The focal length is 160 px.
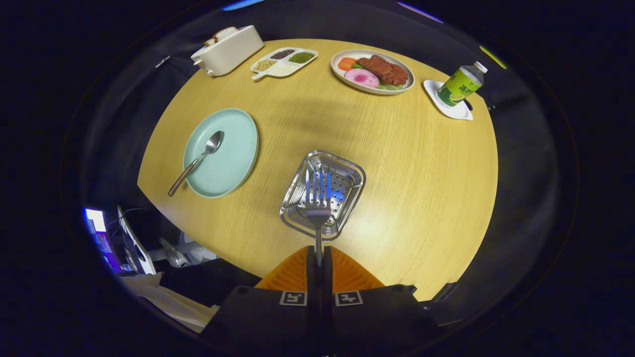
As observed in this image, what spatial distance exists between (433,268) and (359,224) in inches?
8.60

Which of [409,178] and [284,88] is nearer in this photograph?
[409,178]

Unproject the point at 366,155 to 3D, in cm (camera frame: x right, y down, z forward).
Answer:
(7.8, -5.7, 26.7)

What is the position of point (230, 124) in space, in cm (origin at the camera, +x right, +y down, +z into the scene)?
(-19.5, -15.0, 28.7)

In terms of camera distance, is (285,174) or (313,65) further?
(313,65)

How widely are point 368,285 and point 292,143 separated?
0.886 feet

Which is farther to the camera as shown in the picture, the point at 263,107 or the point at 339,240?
the point at 263,107

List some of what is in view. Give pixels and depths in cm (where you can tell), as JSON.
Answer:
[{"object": "spoon", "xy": [198, 159], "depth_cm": 28.1}, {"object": "open-topped wire cutlery holder", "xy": [322, 193]}, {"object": "pale green plate", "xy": [233, 158], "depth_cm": 28.2}]

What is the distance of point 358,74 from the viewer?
27.8 centimetres

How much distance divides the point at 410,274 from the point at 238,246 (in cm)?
35.2

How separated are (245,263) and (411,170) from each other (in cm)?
38.1

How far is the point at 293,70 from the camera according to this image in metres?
0.29

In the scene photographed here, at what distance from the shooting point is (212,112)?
1.005 feet

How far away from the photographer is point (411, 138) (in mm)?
265

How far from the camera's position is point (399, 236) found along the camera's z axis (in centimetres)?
24.9

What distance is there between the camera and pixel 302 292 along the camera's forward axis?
2.69 inches

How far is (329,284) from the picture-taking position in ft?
0.26

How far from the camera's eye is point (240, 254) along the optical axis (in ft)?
0.90
